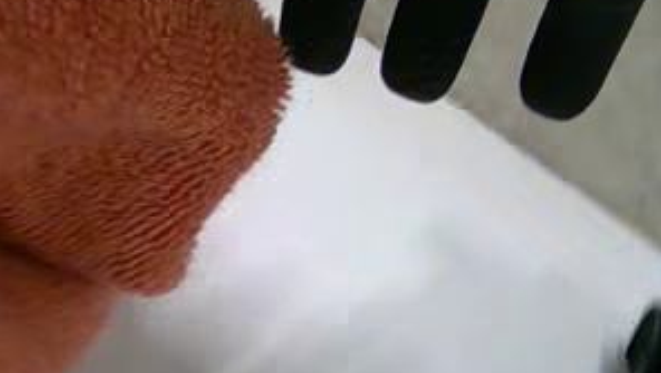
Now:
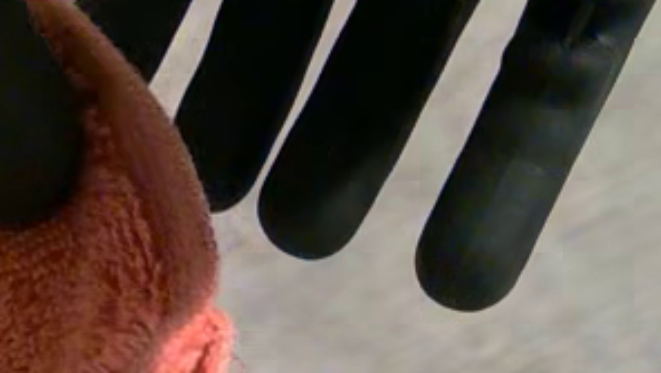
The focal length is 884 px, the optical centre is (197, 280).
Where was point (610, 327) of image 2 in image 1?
out of view
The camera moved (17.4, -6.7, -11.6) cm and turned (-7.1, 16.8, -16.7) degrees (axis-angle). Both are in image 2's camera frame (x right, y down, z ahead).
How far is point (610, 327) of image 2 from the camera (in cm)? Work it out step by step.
Same point in image 1: out of view, so can't triangulate
Depth ≈ 64.6 cm
